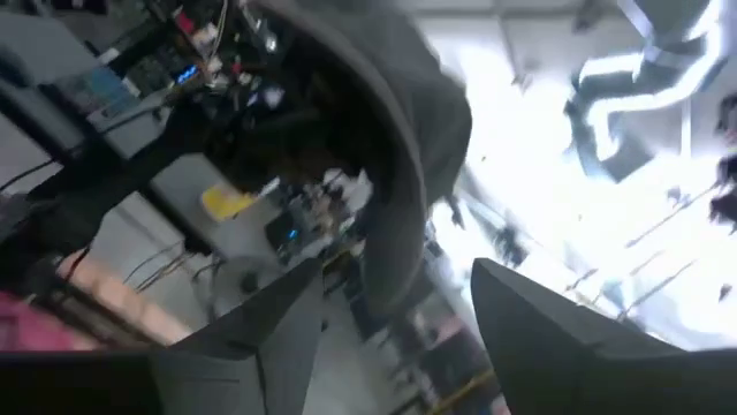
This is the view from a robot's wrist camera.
Seen from the camera, the point at (724, 271) lies at a depth of 2.57 meters.
Relative to the camera, the point at (720, 133) is deeper than the point at (556, 331) by 2.03 meters.
The picture puts the point at (122, 251) at a depth of 2.42 meters.
From the viewpoint of this photo, the point at (591, 16) is 2.43 meters away.
Measured in 3D, the distance from the point at (591, 16) to the point at (495, 89) is 1.25 meters.
The distance separating the point at (724, 271) and the point at (556, 331) is roughly 3.54 meters.
The range from the camera to the point at (607, 118) is 2.32 meters.
The point at (495, 89) is at a depth of 3.65 meters.
